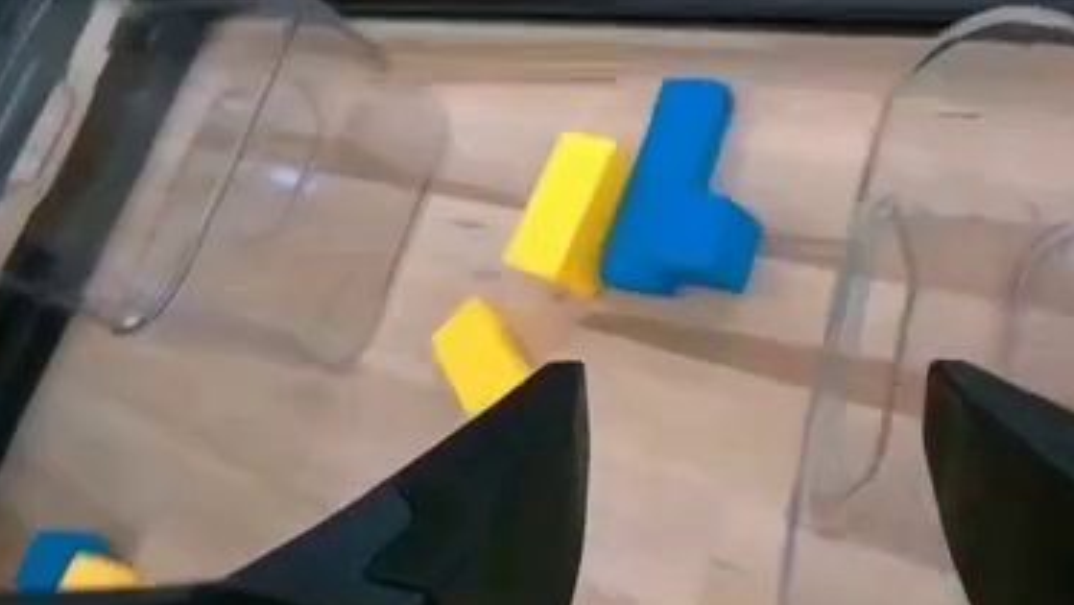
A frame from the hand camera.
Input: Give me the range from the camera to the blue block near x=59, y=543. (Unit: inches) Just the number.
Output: 18.9
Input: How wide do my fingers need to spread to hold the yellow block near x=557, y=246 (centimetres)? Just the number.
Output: 3.5
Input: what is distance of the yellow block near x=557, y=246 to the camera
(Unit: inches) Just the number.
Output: 14.7
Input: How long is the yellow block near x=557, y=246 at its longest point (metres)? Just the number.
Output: 0.061
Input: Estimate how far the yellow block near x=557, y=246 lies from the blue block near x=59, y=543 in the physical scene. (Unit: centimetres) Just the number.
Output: 33.1
